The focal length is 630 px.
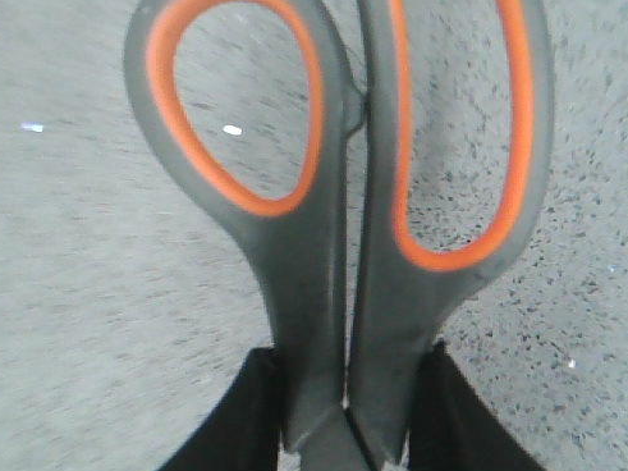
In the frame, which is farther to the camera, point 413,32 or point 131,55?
point 413,32

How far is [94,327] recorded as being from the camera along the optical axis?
0.29 metres

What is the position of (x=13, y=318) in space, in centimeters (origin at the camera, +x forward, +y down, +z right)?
(30.8, 3.8, -14.0)

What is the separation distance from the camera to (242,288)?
266 mm

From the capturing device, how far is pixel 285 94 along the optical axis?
0.25m

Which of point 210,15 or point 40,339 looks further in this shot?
point 40,339

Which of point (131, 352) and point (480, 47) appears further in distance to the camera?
point (131, 352)

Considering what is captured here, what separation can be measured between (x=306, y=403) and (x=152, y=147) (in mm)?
53

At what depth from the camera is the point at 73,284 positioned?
29.5cm

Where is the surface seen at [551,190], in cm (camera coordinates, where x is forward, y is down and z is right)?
(21.9, -1.6, 8.4)

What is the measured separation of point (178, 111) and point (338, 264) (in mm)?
39

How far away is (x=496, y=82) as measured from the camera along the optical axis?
0.732ft

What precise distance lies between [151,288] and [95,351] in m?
0.04

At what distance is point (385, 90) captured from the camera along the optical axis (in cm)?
10.8

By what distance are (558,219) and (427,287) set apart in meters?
0.13

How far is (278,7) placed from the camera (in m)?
0.10

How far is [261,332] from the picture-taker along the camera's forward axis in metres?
0.26

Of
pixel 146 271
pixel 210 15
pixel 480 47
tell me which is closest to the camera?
pixel 480 47

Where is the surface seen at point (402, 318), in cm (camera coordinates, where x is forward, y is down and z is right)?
(10.9, 1.4, 1.5)

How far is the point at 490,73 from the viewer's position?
22.4 cm

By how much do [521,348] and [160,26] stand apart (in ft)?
0.57

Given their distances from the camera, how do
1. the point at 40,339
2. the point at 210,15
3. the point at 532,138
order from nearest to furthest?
the point at 532,138, the point at 210,15, the point at 40,339

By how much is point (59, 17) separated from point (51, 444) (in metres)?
0.19
